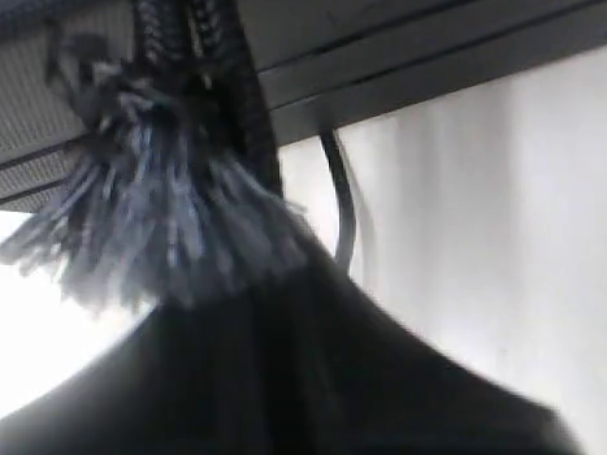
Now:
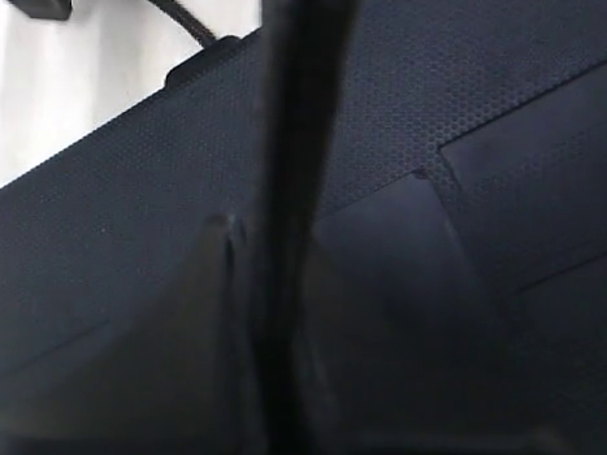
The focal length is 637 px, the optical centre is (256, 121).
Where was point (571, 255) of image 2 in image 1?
out of view
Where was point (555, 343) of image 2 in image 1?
out of view
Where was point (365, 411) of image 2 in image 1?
on the gripper
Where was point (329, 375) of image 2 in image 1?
on the gripper
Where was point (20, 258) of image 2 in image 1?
hidden
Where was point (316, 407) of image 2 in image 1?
on the gripper
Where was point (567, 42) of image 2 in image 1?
out of view
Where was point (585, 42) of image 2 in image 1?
out of view
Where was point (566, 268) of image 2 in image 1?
out of view
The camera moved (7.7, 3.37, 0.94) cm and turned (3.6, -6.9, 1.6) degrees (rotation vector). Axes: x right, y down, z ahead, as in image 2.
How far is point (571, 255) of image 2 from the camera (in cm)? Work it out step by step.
Same point in image 1: out of view, so can't triangulate
Estimated depth ≈ 13.9 cm
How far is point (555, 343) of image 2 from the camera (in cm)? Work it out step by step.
Same point in image 1: out of view, so can't triangulate
Estimated depth ≈ 13.6 cm
